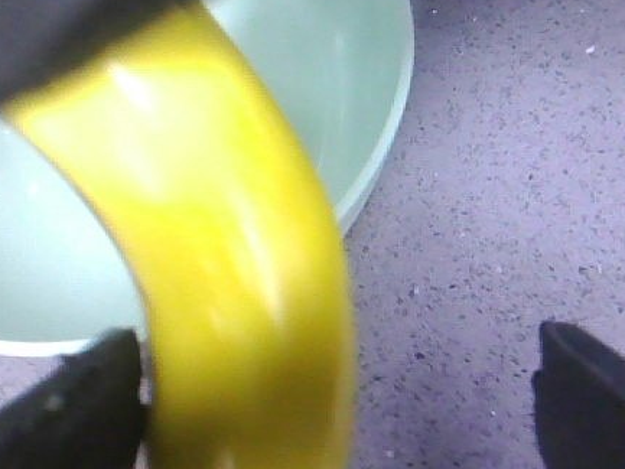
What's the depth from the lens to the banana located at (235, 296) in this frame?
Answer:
I'd say 9.7 centimetres.
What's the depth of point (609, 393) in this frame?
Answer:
I'd say 8.9 centimetres.
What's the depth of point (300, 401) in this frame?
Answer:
I'd say 10.0 centimetres.
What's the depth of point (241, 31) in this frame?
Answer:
I'd say 30.5 centimetres.
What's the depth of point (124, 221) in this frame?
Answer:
I'd say 9.9 centimetres.
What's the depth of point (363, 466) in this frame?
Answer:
I'd say 25.8 centimetres.
